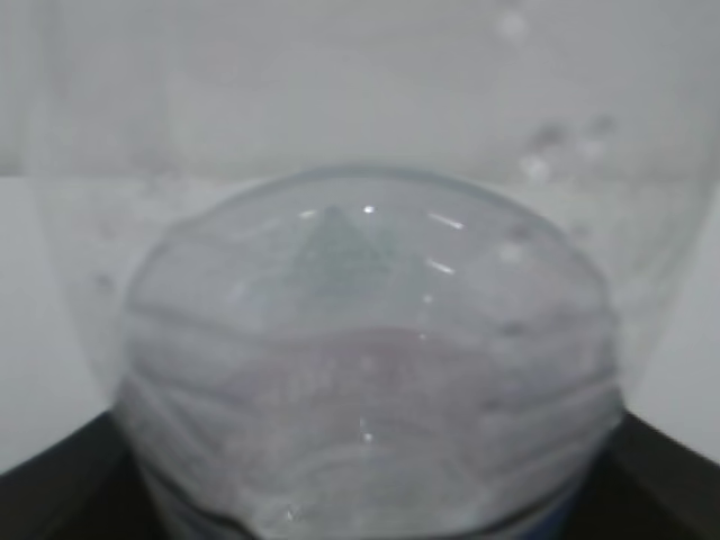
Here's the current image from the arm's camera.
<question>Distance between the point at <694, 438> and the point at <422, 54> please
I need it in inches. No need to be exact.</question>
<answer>around 9 inches</answer>
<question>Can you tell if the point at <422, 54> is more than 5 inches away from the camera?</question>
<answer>yes</answer>
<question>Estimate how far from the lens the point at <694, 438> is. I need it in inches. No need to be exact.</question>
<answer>around 8 inches</answer>
